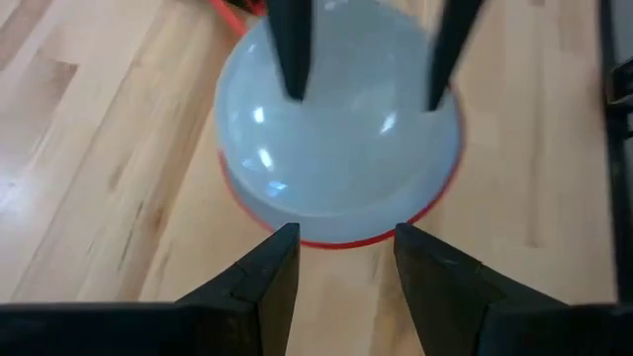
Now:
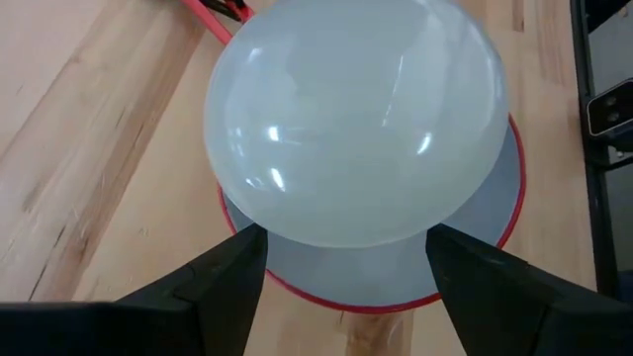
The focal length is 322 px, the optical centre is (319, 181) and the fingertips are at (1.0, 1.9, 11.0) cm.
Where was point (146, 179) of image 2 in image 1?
[203, 160]
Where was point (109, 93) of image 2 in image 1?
[166, 90]
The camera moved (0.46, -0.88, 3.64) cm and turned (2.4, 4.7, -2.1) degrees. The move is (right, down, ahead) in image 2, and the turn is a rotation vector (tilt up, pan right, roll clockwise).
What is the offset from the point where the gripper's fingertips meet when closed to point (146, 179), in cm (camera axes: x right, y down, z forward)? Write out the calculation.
Same point in image 1: (203, 160)
Lens distortion: small
Without the rotation = (203, 160) rotated by (-2.4, -4.7, 2.1) degrees = (173, 168)
Parallax in x = 173 − 146 = 27 px
Pixels from centre = 173 − 319 = -146 px
Depth = (focal length × move right − pixels from centre × move ahead) ÷ parallax = (322 × 0.46 − (-146) × 3.64) ÷ 27 = (148.12 − (-531.44)) ÷ 27 = 679.56 ÷ 27 = 25.2 cm
Right of the camera = (x − centre x) × depth ÷ focal length = (146 − 319) × 25.2 ÷ 322 = -13.5 cm
Down from the camera = (y − centre y) × depth ÷ focal length = (179 − 181) × 25.2 ÷ 322 = -0.2 cm
Offset = (right, down, depth) − fingertips = (-13.5, -0.2, 25.2) − (1.0, 1.9, 11.0) = (-14.5, -2.1, 14.2) cm
If I closed now, would that point be between the fingertips? no
